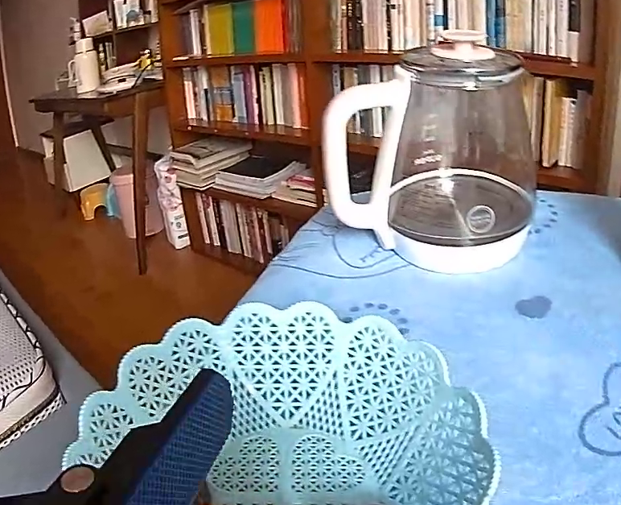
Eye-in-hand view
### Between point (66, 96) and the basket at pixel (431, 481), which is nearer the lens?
The basket at pixel (431, 481).

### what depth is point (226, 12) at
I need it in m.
1.63 meters.

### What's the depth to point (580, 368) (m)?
0.30 meters.

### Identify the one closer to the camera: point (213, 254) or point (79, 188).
Point (213, 254).

